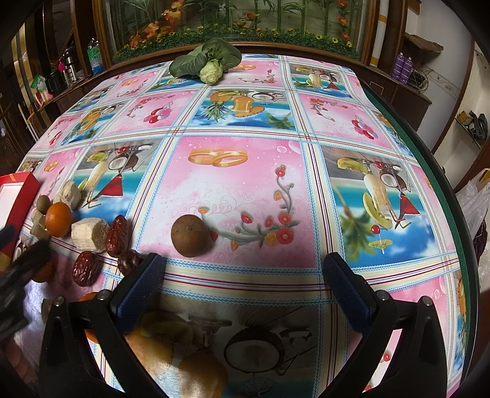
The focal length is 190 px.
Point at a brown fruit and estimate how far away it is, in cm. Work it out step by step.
Pixel: (191, 238)
Edges: (182, 215), (197, 255)
Size in the image = sqrt((197 - 182)**2 + (255 - 215)**2) = 43 px
Physical size ~ 2.4 cm
Depth = focal length * physical size / size in the image = 190 * 2.4 / 43 = 10.6 cm
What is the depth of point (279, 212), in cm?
13.2
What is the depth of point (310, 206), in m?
0.135
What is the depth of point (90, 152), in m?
0.182
